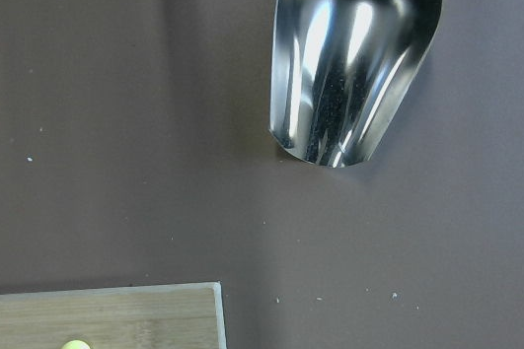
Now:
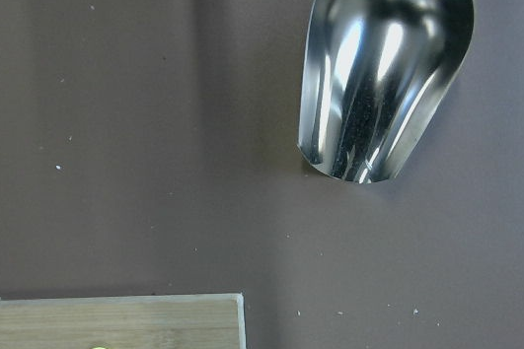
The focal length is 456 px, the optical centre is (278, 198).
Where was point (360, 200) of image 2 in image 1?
[335, 184]
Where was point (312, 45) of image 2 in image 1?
[280, 27]
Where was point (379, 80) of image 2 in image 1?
[350, 62]
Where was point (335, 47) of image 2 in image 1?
[303, 29]
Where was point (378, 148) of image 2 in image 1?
[351, 131]
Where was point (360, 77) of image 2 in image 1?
[331, 59]
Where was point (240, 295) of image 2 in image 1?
[217, 283]
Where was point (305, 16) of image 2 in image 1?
out of view
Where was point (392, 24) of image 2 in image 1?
[361, 3]
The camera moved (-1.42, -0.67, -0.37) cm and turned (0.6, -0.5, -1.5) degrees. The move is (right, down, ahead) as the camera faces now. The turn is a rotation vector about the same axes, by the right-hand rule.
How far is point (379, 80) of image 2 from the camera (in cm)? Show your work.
In image 1: (350, 62)
Lens distortion: small
Corrected for the turn = (350, 62) rotated by (-0.6, 0.5, 1.5) degrees = (357, 69)
Parallax in x = 357 - 379 = -22 px
Pixels from centre = 357 - 278 = 79 px
Depth = (focal length * move right - pixels from centre * move ahead) / parallax = (456 * (-1.42) - 79 * (-0.37)) / (-22) = (-647.52 - (-29.23)) / (-22) = -618.29 / (-22) = 28.1 cm
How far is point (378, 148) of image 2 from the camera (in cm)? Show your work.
In image 1: (351, 131)
Lens distortion: small
Corrected for the turn = (351, 131) rotated by (-0.6, 0.5, 1.5) degrees = (357, 138)
Parallax in x = 357 - 378 = -21 px
Pixels from centre = 357 - 278 = 79 px
Depth = (focal length * move right - pixels from centre * move ahead) / parallax = (456 * (-1.42) - 79 * (-0.37)) / (-21) = (-647.52 - (-29.23)) / (-21) = -618.29 / (-21) = 29.4 cm
